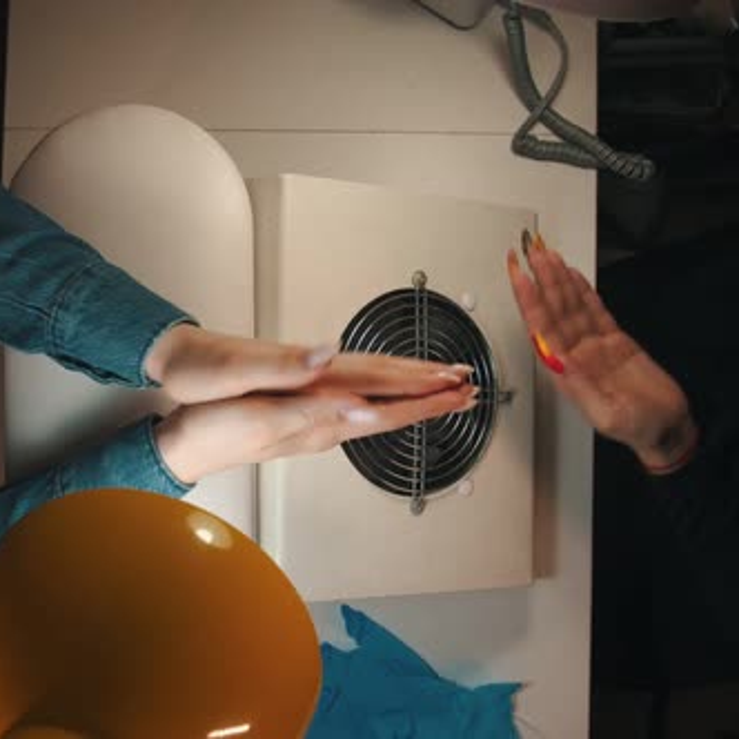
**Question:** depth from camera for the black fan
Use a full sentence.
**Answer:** The camera is separated from the black fan by 59.5 cm.

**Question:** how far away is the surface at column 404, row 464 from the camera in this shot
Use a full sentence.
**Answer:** The camera is separated from the surface at column 404, row 464 by 59.0 cm.

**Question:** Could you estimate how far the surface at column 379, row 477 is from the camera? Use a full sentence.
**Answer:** Relative to the camera, the surface at column 379, row 477 sits at a depth of 58.7 cm.

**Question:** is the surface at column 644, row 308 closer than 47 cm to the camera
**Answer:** nope

